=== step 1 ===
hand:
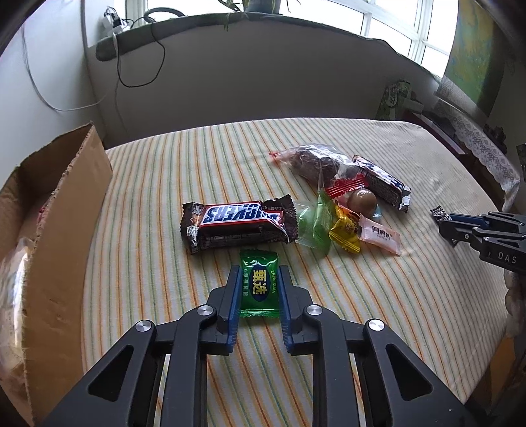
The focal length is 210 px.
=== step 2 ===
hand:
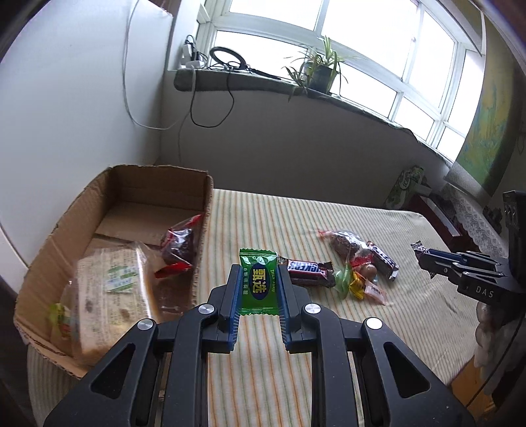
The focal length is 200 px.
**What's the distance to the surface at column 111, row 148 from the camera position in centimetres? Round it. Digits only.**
32

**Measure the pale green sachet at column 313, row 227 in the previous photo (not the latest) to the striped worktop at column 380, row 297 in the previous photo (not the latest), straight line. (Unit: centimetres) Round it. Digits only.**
7

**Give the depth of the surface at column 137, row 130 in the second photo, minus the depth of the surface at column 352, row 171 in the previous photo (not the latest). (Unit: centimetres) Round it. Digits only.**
25

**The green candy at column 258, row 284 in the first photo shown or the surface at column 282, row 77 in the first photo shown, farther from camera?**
surface at column 282, row 77 in the first photo shown

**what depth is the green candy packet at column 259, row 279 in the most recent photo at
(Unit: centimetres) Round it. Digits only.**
11

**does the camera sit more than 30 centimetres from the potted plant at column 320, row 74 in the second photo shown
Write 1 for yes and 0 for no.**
1

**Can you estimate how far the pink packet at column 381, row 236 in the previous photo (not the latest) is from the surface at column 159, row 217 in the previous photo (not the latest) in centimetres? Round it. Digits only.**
18

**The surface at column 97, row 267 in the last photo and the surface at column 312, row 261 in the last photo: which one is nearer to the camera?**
surface at column 97, row 267 in the last photo

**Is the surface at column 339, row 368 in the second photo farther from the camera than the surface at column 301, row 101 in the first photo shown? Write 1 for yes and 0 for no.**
0

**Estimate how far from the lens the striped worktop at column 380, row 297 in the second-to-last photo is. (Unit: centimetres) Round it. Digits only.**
12

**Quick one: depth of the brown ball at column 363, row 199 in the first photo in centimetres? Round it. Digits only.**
16

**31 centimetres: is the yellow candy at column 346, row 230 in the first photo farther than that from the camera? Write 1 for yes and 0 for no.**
0

